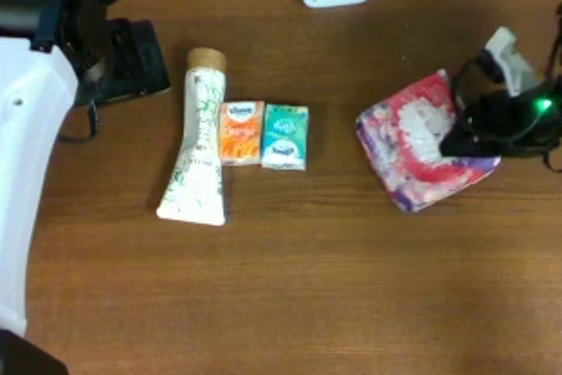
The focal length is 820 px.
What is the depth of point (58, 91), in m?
0.513
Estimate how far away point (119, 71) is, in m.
0.699
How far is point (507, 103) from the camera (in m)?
0.853
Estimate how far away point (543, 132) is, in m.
0.851
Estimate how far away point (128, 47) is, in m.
0.702
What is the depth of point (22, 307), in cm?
47.4
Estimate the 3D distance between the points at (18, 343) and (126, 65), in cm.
32.0
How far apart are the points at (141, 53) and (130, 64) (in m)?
0.026
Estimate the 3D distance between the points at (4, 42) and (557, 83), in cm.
54.5
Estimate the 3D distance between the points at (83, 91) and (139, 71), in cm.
6.3
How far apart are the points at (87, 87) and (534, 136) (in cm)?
45.7
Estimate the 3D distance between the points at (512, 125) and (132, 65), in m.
0.387
